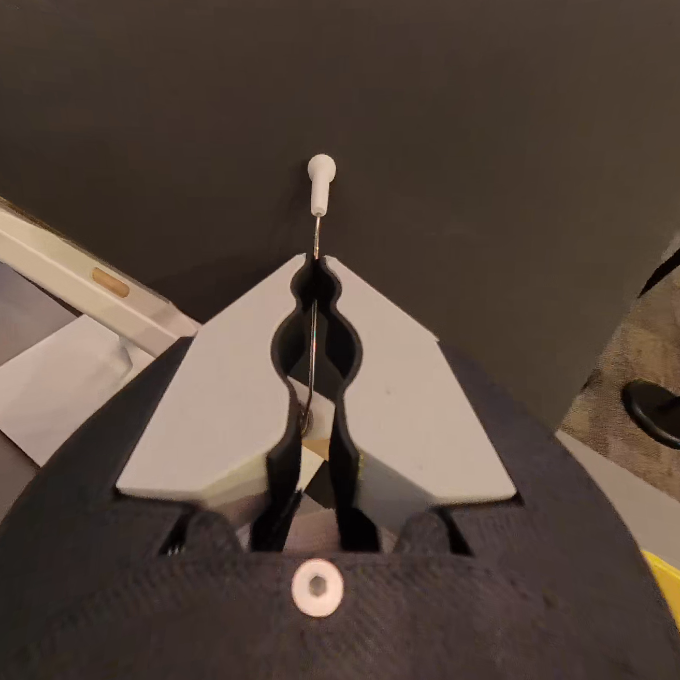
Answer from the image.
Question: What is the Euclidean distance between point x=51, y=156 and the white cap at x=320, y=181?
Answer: 4.6 in

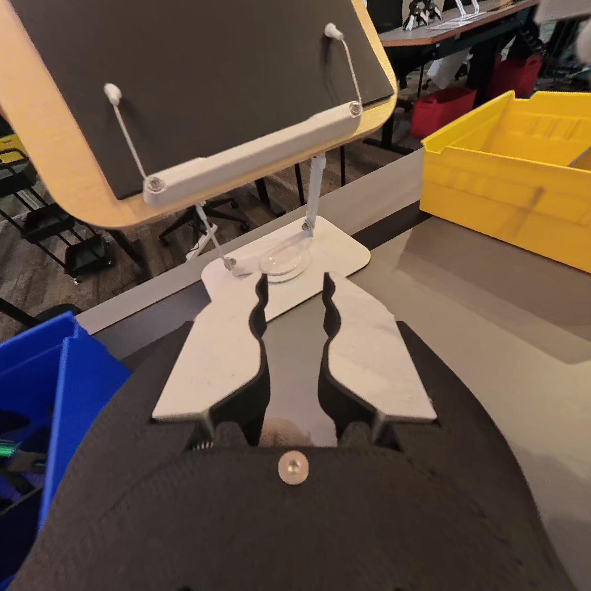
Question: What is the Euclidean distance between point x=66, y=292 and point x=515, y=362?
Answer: 91.1 in

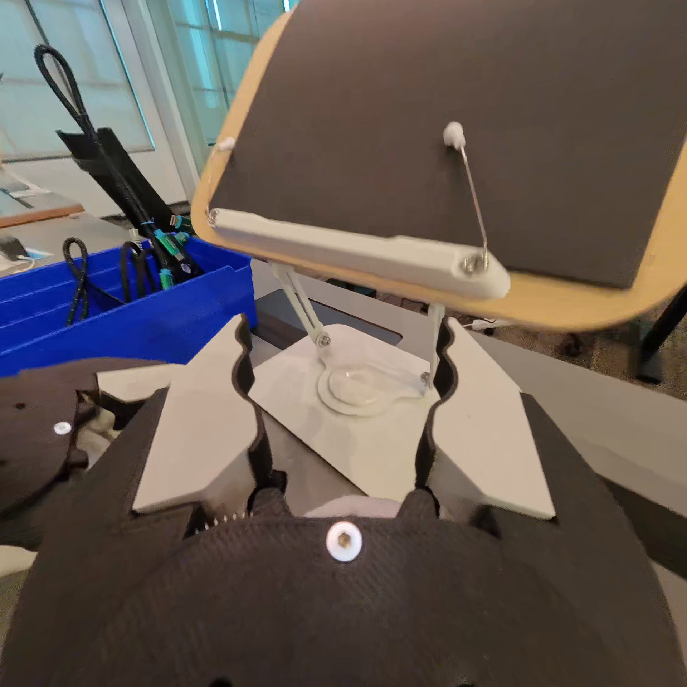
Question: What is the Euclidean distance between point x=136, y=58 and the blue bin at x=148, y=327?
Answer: 220.9 in

